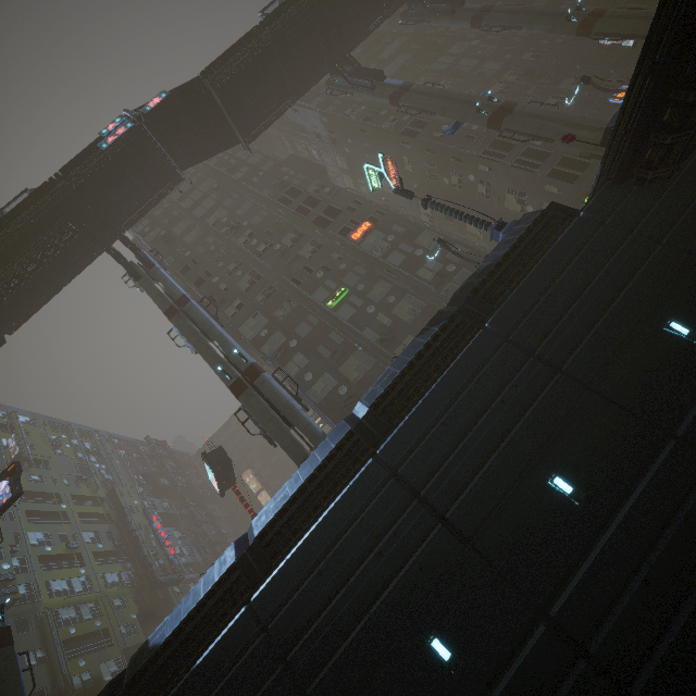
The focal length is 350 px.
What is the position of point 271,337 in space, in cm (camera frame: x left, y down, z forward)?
(619, -83, 2811)

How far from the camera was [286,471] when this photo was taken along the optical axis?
72.7 m

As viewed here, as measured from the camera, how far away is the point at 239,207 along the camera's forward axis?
1563 inches

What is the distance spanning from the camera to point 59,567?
118 feet

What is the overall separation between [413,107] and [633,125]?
18.6 m

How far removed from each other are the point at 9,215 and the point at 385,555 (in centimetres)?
3251

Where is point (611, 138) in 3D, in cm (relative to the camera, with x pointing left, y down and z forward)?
(-881, -699, 1162)

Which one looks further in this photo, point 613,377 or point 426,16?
point 426,16

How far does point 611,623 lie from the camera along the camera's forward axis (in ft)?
27.3

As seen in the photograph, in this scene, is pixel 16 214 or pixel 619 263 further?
pixel 16 214

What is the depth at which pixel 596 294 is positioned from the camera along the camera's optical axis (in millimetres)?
11852

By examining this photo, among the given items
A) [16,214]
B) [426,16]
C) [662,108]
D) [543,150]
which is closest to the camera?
[662,108]

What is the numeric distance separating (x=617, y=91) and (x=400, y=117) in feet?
63.6

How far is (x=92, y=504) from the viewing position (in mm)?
47688

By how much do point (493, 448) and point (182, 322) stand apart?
2101 cm

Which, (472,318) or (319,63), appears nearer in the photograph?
(472,318)

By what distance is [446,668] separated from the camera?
8992mm

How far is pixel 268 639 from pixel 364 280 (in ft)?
80.2

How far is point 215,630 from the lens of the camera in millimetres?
11203

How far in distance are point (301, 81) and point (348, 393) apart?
87.9ft

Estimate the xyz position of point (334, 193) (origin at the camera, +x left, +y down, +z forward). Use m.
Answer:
(1.38, -15.71, 35.28)

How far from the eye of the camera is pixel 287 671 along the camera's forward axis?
985 centimetres

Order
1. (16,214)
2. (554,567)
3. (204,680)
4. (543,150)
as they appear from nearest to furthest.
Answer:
(554,567) → (204,680) → (16,214) → (543,150)
